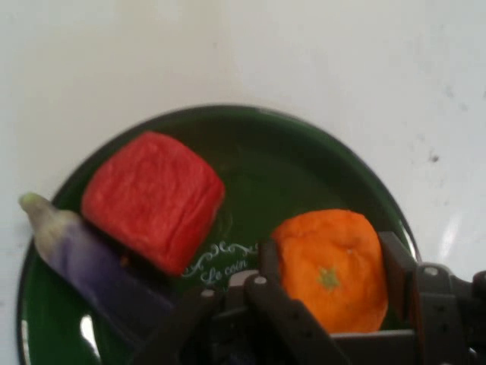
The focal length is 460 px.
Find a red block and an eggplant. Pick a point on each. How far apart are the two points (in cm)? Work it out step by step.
Red block: at (154, 197), depth: about 23.2 cm
Eggplant: at (68, 245), depth: about 24.4 cm
Gap across the image: about 5.4 cm
Depth gap = 24.4 - 23.2 = 1.2 cm
Total distance = sqrt(gap across the image^2 + depth gap^2) = sqrt(5.4^2 + 1.2^2) = 5.5 cm
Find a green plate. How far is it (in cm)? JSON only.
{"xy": [282, 169], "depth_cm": 28.6}
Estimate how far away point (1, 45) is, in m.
0.32
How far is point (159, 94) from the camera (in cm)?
31.1
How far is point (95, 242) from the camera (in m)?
0.25
